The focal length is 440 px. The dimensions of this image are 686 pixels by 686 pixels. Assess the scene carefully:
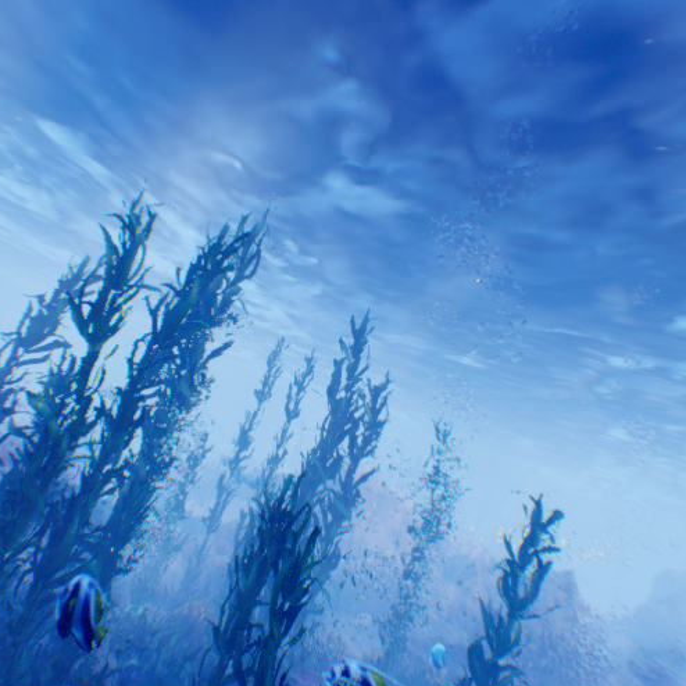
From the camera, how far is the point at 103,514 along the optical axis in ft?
45.9

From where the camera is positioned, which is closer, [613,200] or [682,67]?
[682,67]

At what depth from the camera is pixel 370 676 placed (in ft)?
12.7

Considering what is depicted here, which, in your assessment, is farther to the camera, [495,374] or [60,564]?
[495,374]

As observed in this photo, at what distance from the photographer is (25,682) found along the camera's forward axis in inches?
220

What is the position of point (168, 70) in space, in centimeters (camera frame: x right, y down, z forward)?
(-423, -657, 1042)

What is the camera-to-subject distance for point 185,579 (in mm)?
12330

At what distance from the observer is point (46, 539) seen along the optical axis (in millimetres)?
11603

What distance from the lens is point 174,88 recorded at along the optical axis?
36.0 feet

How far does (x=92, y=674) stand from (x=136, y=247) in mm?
6624

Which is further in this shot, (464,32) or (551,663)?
(551,663)

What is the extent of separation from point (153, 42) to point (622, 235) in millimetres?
11721

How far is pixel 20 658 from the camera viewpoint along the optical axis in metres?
5.48

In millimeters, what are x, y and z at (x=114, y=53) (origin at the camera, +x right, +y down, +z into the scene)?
(-5592, -7054, 10446)

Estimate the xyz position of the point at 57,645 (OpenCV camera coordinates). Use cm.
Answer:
(-473, 499, 699)

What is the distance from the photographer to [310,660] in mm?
11295

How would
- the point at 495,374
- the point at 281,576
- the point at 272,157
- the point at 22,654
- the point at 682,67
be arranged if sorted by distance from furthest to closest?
the point at 495,374 → the point at 272,157 → the point at 682,67 → the point at 22,654 → the point at 281,576

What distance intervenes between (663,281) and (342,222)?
9046mm

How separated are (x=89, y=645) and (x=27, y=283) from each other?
73012 millimetres

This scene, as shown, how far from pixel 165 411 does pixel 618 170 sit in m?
9.98

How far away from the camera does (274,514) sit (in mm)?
5827

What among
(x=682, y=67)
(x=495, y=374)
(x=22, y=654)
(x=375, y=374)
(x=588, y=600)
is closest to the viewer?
(x=22, y=654)

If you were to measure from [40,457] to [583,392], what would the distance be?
23809 mm
